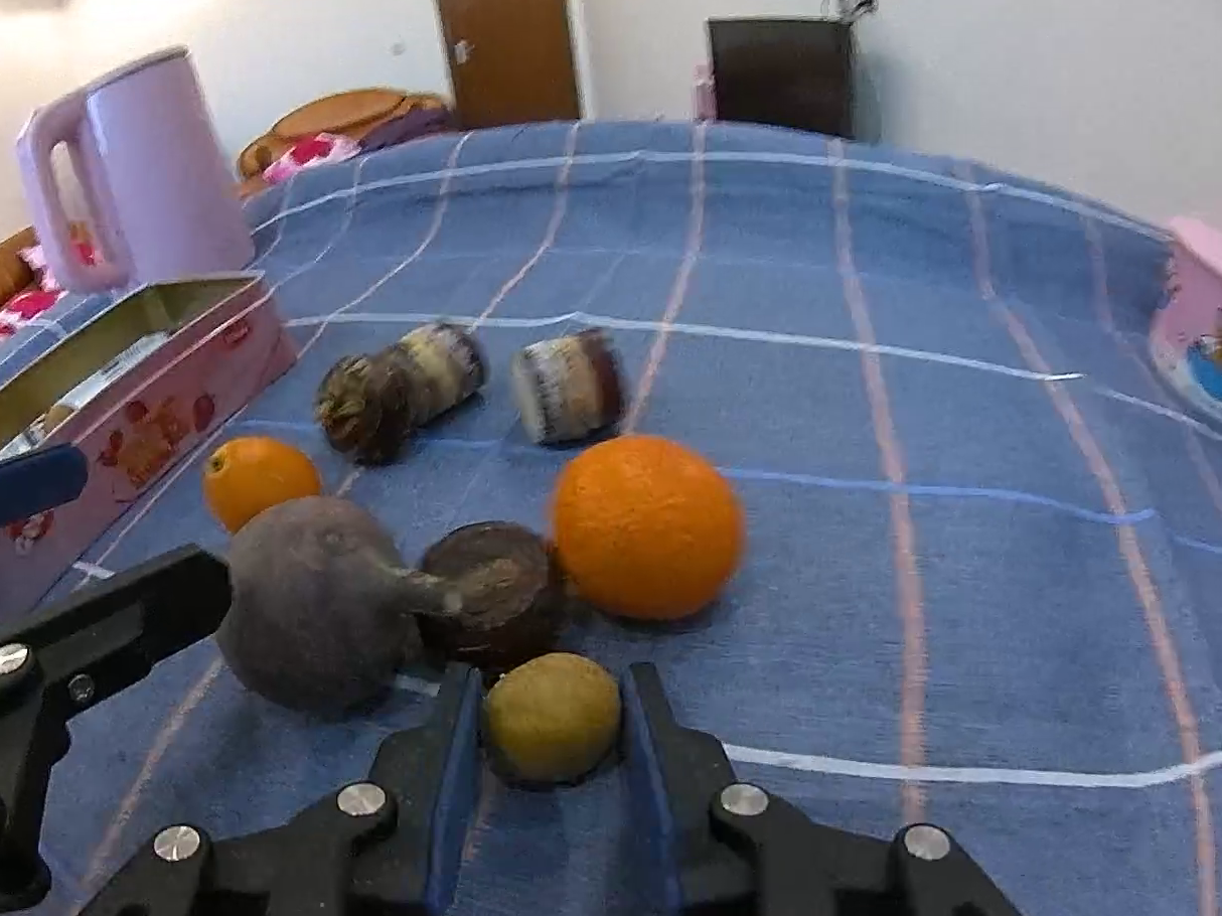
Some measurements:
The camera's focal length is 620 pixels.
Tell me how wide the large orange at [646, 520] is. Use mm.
Best guess: 43 mm.
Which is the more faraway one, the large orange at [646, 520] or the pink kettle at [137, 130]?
The pink kettle is the farther one.
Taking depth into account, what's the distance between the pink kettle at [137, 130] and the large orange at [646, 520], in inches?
Roughly 18.7 in in a straight line.
